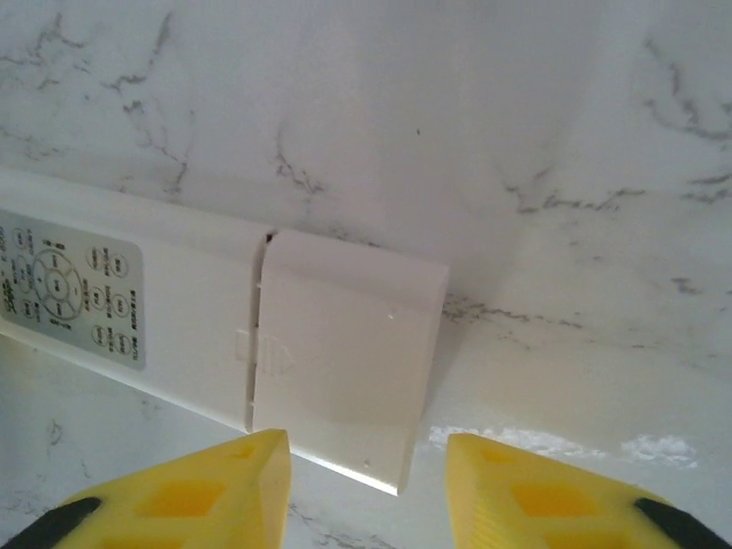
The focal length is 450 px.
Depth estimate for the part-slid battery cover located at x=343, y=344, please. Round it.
4 in.
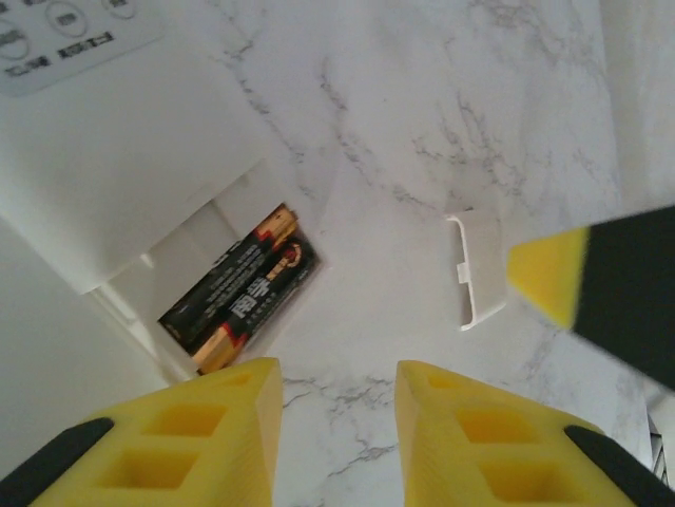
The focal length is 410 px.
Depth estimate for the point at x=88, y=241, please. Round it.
3 in.
